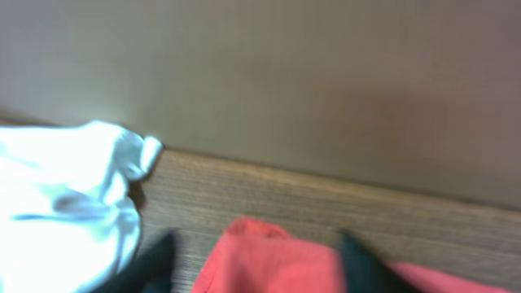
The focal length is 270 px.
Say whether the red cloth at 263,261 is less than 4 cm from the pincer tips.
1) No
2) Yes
1
